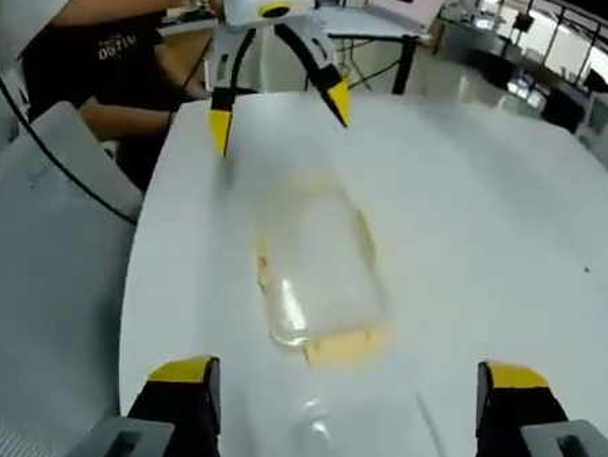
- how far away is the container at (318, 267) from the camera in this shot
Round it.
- 27cm
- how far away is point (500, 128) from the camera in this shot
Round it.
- 53cm
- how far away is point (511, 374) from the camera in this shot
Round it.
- 7cm
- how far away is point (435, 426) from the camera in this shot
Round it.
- 17cm
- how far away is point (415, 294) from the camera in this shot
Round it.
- 25cm
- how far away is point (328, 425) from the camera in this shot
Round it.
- 18cm
